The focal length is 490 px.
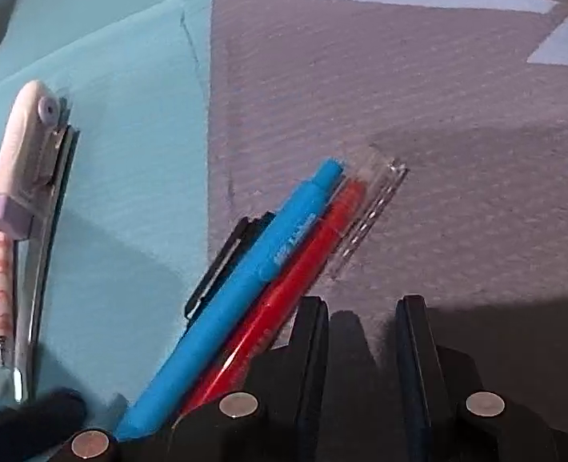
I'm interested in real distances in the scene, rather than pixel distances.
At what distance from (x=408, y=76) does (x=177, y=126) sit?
0.095 metres

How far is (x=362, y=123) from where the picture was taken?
0.168 metres

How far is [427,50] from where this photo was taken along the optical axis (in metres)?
0.171

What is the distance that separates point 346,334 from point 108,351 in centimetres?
8.7

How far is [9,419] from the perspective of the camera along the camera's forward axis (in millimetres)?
122

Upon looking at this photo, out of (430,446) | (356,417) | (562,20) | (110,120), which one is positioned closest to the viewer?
(430,446)

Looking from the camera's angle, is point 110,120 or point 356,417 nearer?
point 356,417

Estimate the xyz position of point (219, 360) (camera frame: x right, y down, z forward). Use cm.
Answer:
(-2.0, 3.8, 14.2)

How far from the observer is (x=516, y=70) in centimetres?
15.4

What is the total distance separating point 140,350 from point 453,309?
0.340 feet

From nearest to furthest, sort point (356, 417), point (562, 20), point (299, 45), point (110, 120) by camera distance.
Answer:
point (356, 417) → point (562, 20) → point (299, 45) → point (110, 120)

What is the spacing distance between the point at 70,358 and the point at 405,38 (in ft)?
0.583

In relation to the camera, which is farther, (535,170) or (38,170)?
(38,170)

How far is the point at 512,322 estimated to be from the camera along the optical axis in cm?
12.5

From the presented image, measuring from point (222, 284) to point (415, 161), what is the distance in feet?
0.242

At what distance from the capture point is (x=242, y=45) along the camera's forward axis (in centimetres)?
20.5

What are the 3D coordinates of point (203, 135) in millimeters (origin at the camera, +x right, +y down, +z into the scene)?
(-32, -37, 191)

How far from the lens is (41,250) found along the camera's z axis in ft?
0.634

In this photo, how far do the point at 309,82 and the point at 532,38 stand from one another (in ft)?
0.288

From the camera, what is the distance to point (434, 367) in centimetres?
9.0

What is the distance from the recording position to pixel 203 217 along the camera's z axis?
175mm

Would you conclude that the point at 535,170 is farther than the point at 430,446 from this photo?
Yes

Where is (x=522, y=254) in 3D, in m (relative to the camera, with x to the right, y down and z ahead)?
(0.068, 0.008, 0.131)
